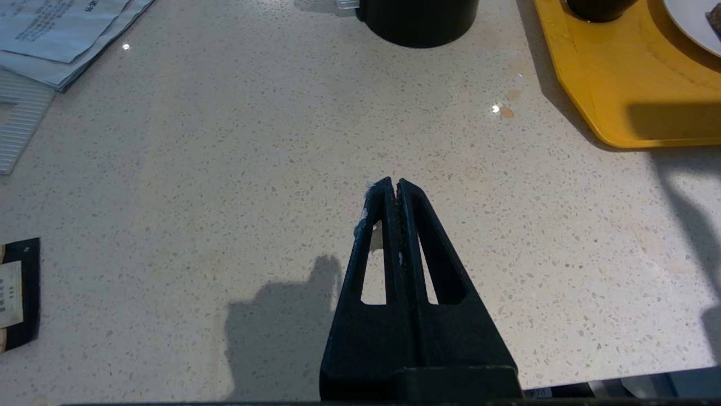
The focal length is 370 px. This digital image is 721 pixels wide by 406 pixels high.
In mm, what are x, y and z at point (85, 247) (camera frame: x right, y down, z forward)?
(-240, 35, 312)

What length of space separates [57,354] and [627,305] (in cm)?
45.3

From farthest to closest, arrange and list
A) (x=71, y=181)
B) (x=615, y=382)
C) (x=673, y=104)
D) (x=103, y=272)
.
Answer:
(x=673, y=104), (x=71, y=181), (x=103, y=272), (x=615, y=382)

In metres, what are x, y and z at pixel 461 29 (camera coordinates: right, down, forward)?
(0.109, -0.194, 0.395)

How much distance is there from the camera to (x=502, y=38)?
1.330 ft

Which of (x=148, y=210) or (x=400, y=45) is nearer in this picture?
(x=148, y=210)

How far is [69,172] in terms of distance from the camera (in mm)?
341

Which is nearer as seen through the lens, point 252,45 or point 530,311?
point 530,311

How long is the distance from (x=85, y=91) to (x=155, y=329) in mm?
269

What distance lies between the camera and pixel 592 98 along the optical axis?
368 mm

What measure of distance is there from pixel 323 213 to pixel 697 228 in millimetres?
329

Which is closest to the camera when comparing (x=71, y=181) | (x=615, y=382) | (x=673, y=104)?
(x=615, y=382)

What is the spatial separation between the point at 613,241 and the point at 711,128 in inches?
6.71

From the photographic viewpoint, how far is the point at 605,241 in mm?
311

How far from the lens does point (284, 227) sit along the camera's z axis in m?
0.318

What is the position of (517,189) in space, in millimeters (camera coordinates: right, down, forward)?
(143, -17, 331)

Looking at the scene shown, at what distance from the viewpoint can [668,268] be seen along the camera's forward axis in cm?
30.1

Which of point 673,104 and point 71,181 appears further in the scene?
point 673,104

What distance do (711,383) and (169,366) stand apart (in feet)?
1.344

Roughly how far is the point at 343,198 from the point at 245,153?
10.6 centimetres

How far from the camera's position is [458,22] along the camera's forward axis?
0.384 meters

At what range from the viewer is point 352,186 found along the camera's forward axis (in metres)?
0.333

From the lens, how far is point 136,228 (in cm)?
31.9
